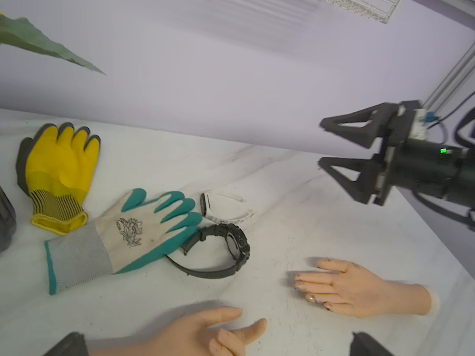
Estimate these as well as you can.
1. From the viewpoint of someone standing in front of the camera but facing toward the lens, on which side, left or right, does the yellow glove near [57, 158] sit relative to the teal glove near [138, 231]?
A: left
B: right
B: right
2. Which direction should the black watch near [228, 231] be nudged, right or left, to bring it sideways toward the teal glove near [138, 231] in the picture?
A: left
B: right
A: left
3. If this picture were projected onto a translucent screen, which side would the yellow glove near [57, 158] be on for someone watching from behind it: right or left?
A: right
B: left
A: right
